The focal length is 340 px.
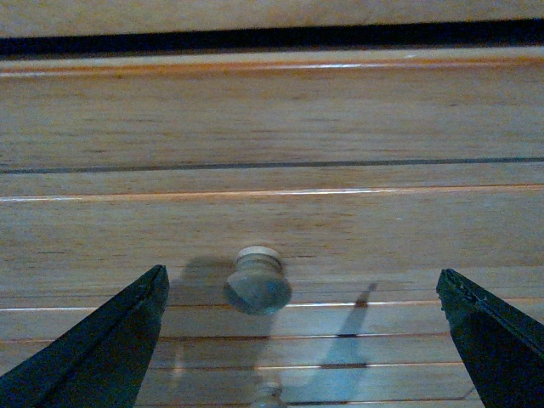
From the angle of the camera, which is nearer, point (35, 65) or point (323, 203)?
point (35, 65)

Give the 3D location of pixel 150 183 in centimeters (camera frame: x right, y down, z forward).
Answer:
(-3.7, -0.8, 10.4)

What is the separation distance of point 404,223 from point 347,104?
0.051 meters

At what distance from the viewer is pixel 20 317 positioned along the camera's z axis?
160 millimetres

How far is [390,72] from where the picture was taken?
8.0cm

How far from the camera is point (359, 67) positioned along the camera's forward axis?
7.9cm

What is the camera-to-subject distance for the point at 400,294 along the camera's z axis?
148 mm

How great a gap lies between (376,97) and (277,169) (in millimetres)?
33

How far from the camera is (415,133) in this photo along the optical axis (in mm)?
92

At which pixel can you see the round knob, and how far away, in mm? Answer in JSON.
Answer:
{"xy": [257, 282], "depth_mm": 117}

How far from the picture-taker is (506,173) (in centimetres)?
10.3

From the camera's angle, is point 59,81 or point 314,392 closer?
point 59,81

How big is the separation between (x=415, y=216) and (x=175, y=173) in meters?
0.080

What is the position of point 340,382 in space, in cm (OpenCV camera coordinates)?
(4.5, 11.2, 21.9)

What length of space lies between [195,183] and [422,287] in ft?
0.345

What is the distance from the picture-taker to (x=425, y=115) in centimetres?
8.8

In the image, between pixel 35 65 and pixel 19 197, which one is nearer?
pixel 35 65

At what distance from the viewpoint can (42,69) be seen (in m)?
0.079
